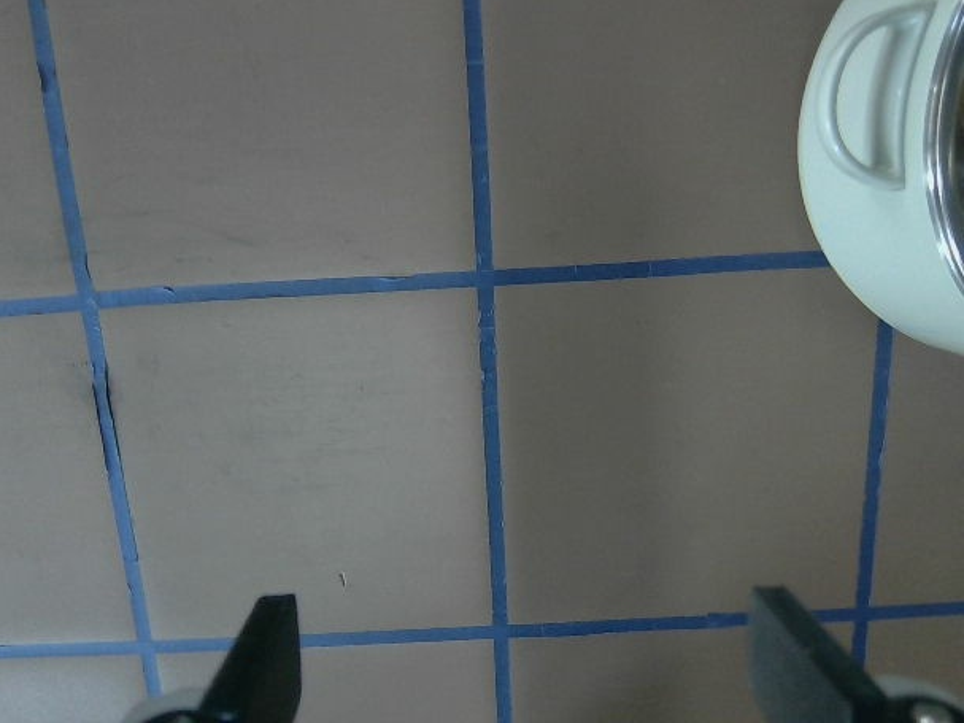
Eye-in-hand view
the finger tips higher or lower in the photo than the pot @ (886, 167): Lower
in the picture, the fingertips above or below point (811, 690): Above
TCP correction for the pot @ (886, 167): Right 7 inches, up 5 inches
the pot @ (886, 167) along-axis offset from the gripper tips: 7 inches
